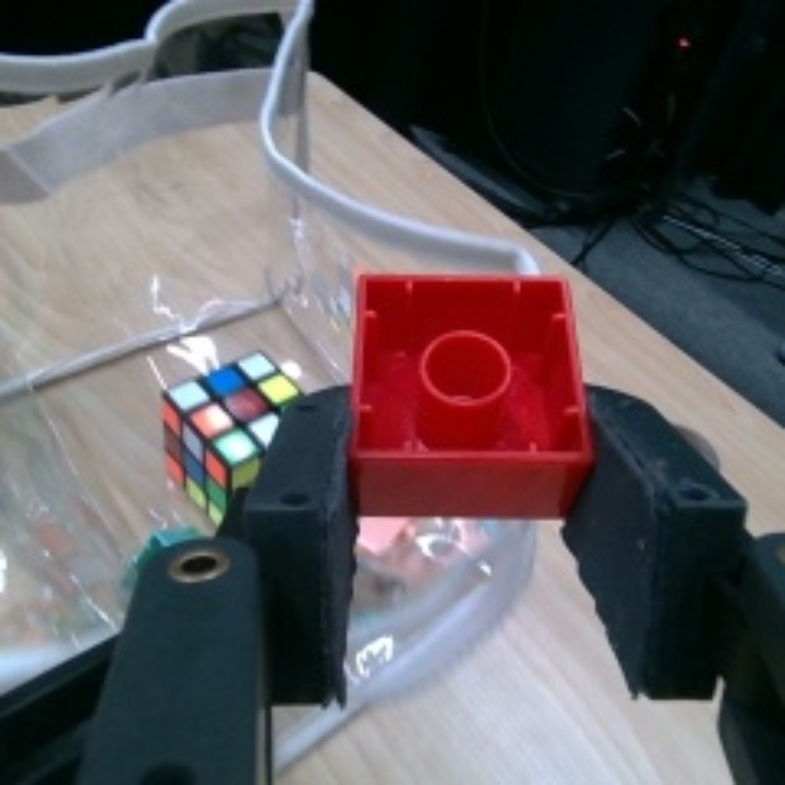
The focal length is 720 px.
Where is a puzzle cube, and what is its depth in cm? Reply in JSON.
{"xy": [220, 410], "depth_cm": 32.6}
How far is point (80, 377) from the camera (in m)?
0.40
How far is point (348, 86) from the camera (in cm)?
173.7
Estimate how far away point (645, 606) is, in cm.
7.7
